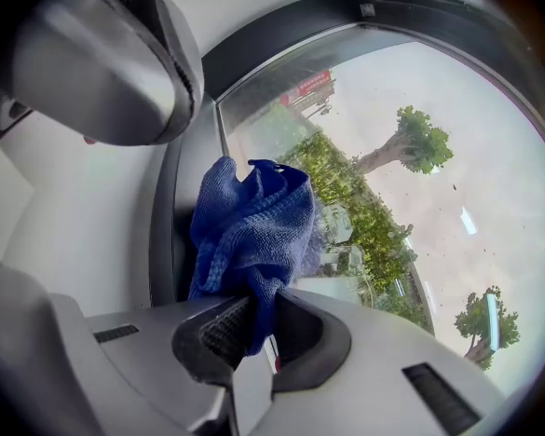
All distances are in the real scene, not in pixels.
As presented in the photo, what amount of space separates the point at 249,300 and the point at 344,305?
5.8cm

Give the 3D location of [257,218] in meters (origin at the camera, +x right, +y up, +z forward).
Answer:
(-0.010, 0.000, 0.096)

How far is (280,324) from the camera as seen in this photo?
0.262ft

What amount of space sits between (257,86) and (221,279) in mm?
539

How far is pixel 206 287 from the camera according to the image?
8.2 cm

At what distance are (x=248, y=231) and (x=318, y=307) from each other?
0.202 ft

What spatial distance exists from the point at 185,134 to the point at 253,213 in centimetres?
18.0

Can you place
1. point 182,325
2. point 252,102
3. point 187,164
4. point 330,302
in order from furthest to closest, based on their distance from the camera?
1. point 252,102
2. point 187,164
3. point 330,302
4. point 182,325

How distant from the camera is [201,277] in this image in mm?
86

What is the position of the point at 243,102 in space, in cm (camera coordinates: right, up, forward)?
(-9.4, 38.9, 38.9)

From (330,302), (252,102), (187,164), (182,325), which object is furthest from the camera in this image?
(252,102)

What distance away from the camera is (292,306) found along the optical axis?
7.5cm

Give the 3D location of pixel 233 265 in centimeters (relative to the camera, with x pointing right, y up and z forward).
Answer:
(-2.6, -3.3, 9.1)

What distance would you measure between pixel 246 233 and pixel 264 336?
0.076 meters

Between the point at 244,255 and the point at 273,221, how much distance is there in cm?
3.1

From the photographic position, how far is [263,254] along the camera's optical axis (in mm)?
91

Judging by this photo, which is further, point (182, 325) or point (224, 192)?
point (224, 192)

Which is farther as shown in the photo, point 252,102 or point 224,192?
point 252,102

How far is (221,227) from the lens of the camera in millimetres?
97

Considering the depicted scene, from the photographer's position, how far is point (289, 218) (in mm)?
100

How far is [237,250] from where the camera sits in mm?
91

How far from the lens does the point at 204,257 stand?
90mm

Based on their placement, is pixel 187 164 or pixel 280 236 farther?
pixel 187 164
